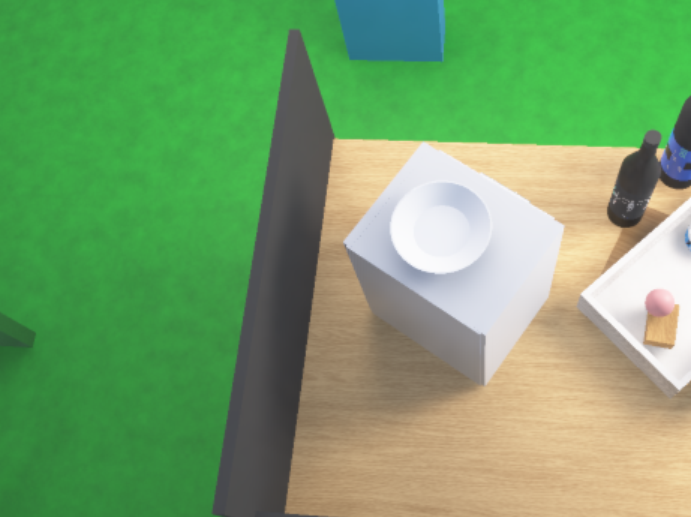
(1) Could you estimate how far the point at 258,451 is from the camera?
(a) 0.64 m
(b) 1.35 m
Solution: b
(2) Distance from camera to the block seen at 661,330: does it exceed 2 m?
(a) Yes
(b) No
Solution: b
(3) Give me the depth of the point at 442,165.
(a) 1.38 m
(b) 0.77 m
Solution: a
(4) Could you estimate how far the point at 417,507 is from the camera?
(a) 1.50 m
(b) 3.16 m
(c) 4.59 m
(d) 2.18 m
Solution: a
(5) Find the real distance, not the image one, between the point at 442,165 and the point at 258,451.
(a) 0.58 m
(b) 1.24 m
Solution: a
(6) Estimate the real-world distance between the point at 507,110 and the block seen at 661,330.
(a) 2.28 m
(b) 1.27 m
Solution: b
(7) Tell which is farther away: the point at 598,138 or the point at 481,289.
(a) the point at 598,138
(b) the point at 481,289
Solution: a
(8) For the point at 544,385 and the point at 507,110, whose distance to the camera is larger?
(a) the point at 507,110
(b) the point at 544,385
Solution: a
